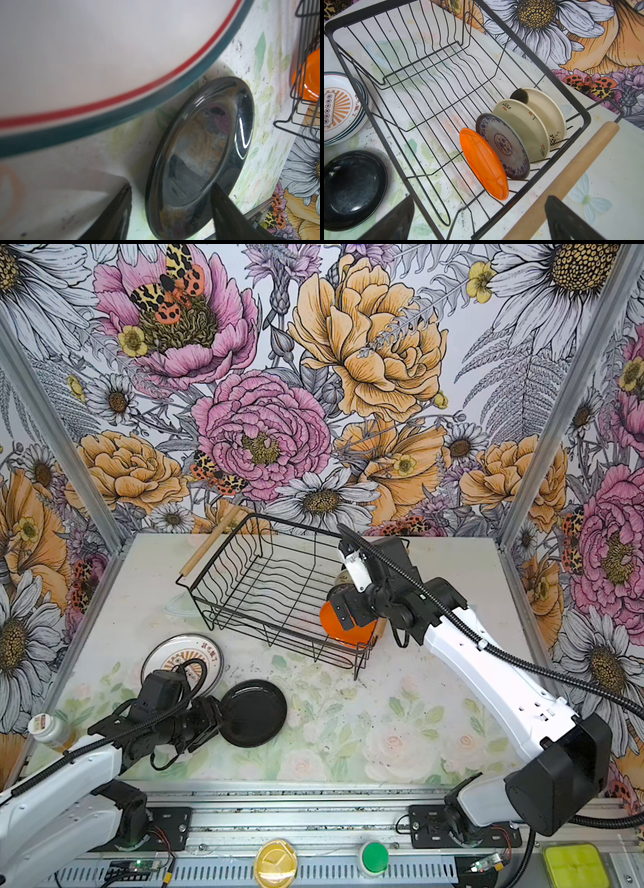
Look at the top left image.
Measured sideways from the fingers, the position of the black plate seen at x=198, y=149 is 25 mm right.
The forward distance from the fingertips along the approach axis to the black plate seen at x=198, y=149 is 33 mm.
